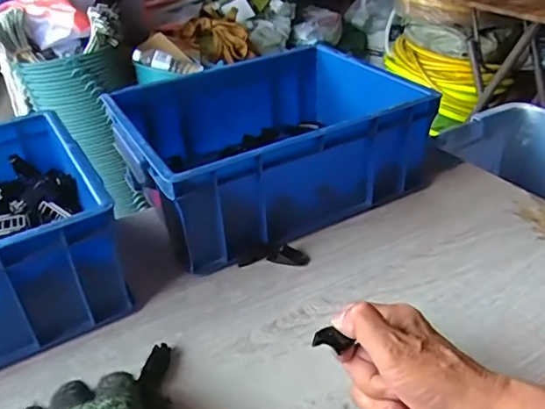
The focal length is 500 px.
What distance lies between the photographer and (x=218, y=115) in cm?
70.9

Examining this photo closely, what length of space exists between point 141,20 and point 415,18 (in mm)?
1097

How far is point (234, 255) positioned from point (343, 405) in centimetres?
20.1

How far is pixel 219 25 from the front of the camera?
2.095 metres

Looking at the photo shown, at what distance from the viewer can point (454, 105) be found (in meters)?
2.030

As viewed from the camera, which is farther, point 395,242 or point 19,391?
point 395,242

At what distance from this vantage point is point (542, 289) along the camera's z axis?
49.0cm

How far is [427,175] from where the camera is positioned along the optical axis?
64.8 cm

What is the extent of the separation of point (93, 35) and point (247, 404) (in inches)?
50.70

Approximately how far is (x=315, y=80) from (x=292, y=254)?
342mm

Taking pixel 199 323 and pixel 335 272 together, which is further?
pixel 335 272

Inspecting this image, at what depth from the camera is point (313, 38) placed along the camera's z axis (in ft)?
8.300

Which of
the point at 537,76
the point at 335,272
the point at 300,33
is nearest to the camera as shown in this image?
the point at 335,272

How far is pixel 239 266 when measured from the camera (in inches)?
21.41

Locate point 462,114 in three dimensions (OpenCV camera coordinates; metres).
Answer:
(0.777, -0.367, 2.056)

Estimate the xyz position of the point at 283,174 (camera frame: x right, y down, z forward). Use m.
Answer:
(0.011, -0.032, 0.530)

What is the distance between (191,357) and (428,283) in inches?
9.57

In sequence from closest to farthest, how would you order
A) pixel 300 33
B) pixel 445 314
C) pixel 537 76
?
pixel 445 314
pixel 537 76
pixel 300 33

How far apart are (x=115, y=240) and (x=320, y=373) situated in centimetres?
21.3

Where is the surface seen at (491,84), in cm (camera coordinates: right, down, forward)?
(77.7, -42.4, 178.5)

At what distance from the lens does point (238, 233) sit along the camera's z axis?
53.0 cm

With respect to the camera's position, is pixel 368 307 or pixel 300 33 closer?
pixel 368 307

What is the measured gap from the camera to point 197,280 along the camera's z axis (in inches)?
20.83
